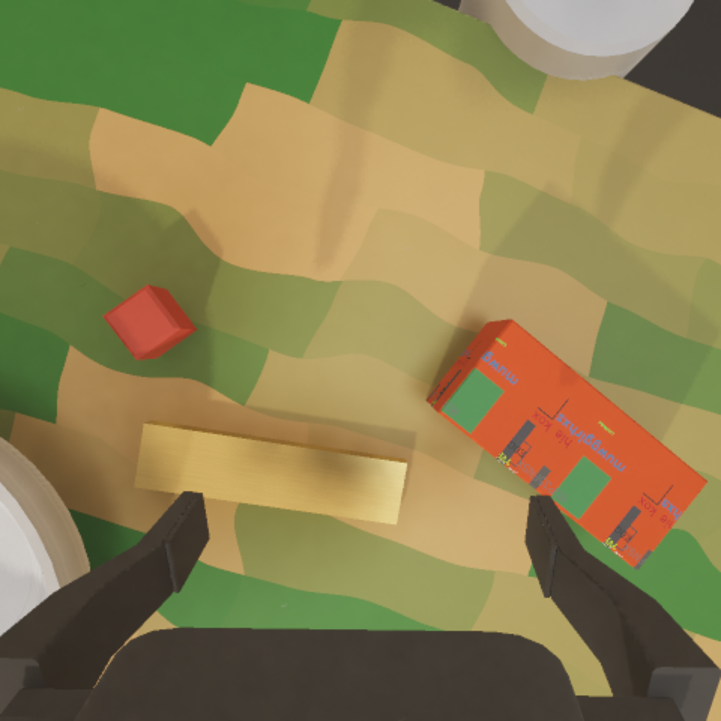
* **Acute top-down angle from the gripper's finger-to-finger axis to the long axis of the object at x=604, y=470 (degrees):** 38
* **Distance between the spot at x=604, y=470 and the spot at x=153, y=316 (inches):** 7
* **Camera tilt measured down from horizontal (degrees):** 87
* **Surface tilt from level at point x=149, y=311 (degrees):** 1
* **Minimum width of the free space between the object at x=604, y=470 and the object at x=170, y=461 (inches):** 1
